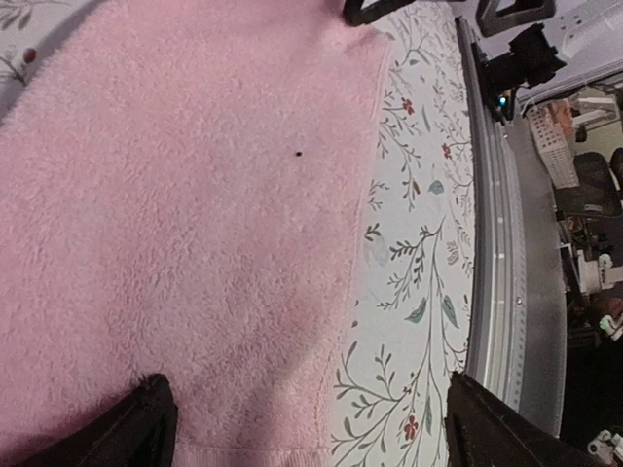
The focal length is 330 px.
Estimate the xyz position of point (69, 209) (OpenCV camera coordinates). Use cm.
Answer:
(-7.3, -0.6, 8.4)

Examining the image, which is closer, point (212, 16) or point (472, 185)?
point (212, 16)

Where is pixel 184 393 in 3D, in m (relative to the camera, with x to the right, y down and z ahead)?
(-0.041, 0.055, 0.096)

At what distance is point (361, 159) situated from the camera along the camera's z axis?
186 mm

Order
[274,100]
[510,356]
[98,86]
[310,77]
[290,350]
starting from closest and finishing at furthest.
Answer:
[98,86] < [290,350] < [274,100] < [310,77] < [510,356]

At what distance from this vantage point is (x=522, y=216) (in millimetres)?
435

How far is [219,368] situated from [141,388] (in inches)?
1.24

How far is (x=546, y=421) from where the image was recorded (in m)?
0.405

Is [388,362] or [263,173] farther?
[388,362]

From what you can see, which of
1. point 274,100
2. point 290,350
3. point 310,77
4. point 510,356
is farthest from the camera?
point 510,356

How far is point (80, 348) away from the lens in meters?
0.077

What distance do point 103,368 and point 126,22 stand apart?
0.133 metres

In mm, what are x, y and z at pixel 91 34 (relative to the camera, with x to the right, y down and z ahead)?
(-87, -78, 98)

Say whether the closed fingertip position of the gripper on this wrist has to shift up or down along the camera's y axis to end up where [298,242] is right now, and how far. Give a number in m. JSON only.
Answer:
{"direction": "up", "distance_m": 0.046}

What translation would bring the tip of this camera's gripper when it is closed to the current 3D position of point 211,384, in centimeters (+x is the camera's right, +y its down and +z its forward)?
(-3.4, 0.2, 0.9)

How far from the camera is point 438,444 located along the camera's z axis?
193 millimetres

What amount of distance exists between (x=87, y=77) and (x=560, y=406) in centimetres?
85.4

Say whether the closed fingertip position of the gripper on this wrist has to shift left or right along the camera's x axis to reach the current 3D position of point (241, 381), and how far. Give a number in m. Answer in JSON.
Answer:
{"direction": "left", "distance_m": 0.024}

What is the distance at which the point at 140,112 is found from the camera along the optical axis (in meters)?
0.106

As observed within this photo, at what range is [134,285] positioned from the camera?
9.4 cm

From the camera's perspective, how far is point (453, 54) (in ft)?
1.345

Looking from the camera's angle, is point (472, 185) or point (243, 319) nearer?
point (243, 319)

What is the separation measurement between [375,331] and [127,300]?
12.9 centimetres

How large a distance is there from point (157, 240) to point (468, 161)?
0.322 metres

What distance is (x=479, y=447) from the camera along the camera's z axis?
0.071m

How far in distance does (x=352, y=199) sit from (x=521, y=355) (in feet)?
1.071

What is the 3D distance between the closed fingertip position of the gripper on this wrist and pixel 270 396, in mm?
30
